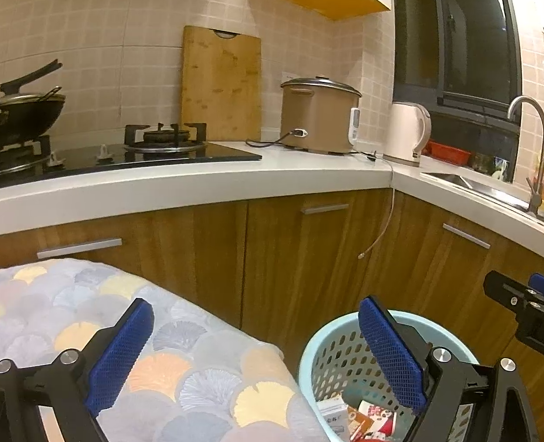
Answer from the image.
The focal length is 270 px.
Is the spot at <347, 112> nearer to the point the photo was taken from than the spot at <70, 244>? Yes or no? No.
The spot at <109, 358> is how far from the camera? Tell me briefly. 68 mm from the camera.
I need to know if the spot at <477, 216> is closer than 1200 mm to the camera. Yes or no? Yes.
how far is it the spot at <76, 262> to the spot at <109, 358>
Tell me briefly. Best guess: 318 mm.
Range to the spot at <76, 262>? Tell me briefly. I'd estimate 299 mm.
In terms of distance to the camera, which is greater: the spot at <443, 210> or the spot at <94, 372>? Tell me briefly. The spot at <443, 210>, by depth.
